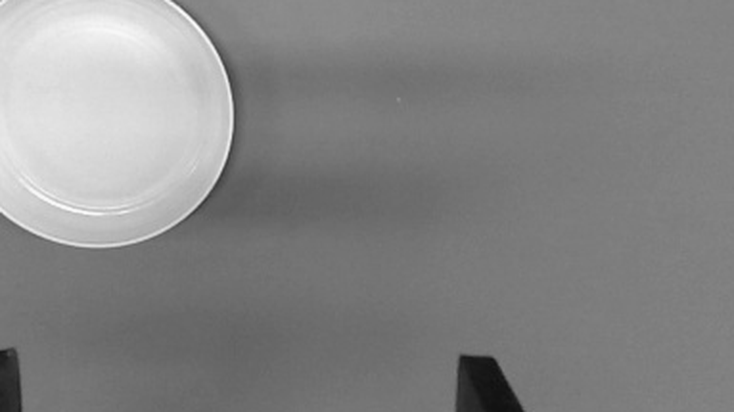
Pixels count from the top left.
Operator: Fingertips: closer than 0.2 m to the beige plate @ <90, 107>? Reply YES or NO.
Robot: NO
